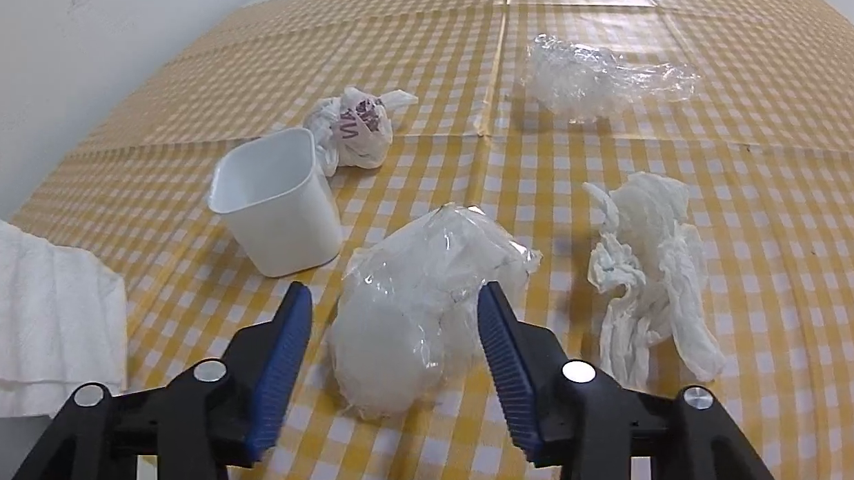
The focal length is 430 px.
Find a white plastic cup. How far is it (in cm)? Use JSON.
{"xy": [279, 207], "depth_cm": 20.3}
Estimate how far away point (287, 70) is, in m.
0.471
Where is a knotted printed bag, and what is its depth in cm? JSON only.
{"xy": [355, 125], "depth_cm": 26.4}
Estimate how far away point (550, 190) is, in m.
0.242
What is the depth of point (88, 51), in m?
0.560
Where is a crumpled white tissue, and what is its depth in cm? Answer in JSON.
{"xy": [645, 276], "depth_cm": 16.2}
